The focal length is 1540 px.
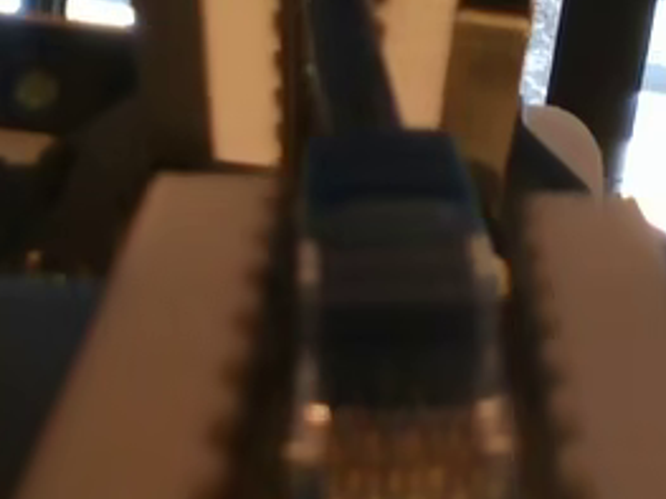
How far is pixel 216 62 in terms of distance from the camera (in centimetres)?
17.4

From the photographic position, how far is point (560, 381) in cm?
8.9

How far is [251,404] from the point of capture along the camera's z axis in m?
0.088

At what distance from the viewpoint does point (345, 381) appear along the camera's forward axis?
10.2cm

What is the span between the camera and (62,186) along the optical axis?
8.14 inches

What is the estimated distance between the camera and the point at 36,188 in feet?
0.691

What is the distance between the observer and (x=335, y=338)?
0.099 m

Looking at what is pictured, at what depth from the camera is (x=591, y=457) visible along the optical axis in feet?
0.268

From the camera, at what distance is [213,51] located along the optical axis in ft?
0.568
